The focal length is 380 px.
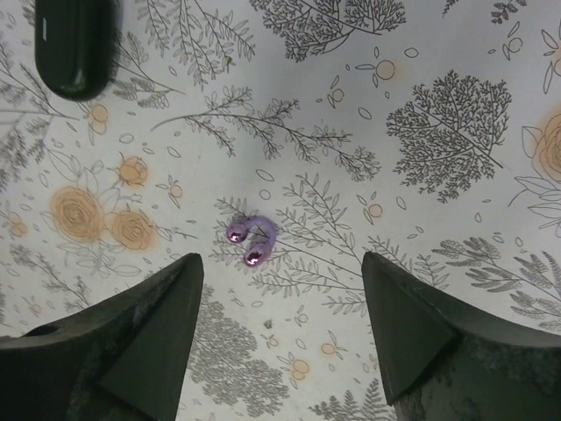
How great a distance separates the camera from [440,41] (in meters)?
0.177

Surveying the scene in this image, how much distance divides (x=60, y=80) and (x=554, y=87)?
244mm

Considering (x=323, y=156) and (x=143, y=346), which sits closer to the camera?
(x=143, y=346)

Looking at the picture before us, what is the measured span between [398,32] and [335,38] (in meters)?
0.030

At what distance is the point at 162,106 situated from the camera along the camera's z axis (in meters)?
0.215

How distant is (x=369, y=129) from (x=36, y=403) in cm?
17.7

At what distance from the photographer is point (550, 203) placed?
0.187 meters

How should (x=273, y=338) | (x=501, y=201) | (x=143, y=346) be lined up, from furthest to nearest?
(x=273, y=338)
(x=501, y=201)
(x=143, y=346)

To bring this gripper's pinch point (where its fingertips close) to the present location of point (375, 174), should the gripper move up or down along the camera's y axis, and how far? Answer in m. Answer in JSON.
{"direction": "up", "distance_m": 0.039}

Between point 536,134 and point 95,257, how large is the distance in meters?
0.270

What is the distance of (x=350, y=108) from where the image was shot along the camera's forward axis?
0.194 metres

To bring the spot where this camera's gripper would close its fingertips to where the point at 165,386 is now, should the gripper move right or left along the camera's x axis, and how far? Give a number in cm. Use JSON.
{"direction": "left", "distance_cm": 3.2}

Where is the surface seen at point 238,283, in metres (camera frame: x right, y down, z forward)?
(-0.026, 0.046, 0.240)

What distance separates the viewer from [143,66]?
0.211 metres

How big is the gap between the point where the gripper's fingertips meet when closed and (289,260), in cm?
7.9

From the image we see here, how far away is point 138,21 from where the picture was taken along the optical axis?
0.204 meters

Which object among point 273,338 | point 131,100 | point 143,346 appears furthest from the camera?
point 273,338

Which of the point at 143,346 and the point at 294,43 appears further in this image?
the point at 294,43

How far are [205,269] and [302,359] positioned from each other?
87mm

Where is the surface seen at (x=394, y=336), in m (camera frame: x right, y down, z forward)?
(0.032, 0.036, 0.106)

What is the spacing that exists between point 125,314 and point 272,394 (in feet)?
0.682

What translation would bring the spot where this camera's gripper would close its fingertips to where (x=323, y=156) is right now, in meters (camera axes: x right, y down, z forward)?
(0.022, -0.049, 0.056)

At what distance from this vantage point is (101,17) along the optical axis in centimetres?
19.3

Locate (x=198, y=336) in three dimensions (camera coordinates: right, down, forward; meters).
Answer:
(-0.056, 0.087, 0.260)

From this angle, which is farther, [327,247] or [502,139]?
[327,247]

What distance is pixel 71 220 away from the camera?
0.253m

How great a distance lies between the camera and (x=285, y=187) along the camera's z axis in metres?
0.214
